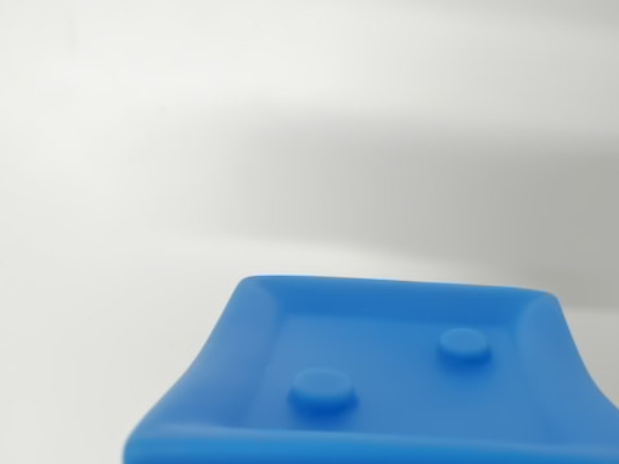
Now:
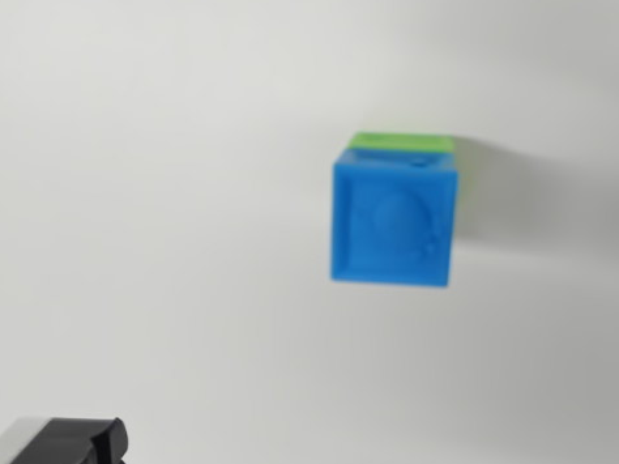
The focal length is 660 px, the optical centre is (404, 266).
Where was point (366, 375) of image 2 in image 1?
out of view
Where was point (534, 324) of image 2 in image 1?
out of view
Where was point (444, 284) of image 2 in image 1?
out of view
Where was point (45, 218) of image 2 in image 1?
out of view
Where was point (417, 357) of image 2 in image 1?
out of view
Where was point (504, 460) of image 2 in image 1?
out of view
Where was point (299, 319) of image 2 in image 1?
out of view
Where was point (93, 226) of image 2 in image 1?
out of view
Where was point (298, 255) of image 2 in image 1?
out of view
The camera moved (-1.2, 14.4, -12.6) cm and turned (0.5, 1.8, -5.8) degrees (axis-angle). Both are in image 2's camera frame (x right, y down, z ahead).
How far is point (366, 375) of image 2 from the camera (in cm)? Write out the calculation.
In image 1: out of view, so can't triangulate
Depth by eye ≈ 42.6 cm
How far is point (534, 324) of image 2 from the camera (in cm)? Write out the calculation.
In image 1: out of view, so can't triangulate
Depth by eye ≈ 41.5 cm
